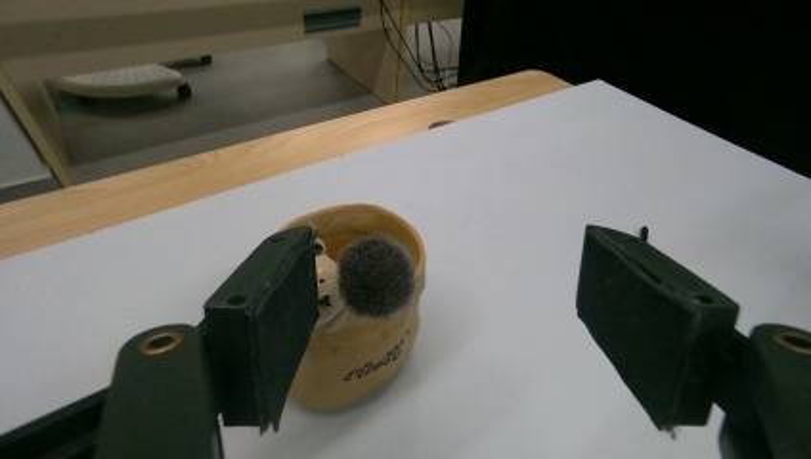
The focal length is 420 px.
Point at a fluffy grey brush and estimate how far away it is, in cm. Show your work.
Location: (375, 264)
Edges: (376, 236), (376, 316)
Size in the image = 316 - 236 = 80 px
Actual size ~ 2.2 cm
Depth = focal length * actual size / size in the image = 420 * 2.2 / 80 = 11.6 cm
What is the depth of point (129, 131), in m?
1.485
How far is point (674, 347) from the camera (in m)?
0.070
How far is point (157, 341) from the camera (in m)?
0.068
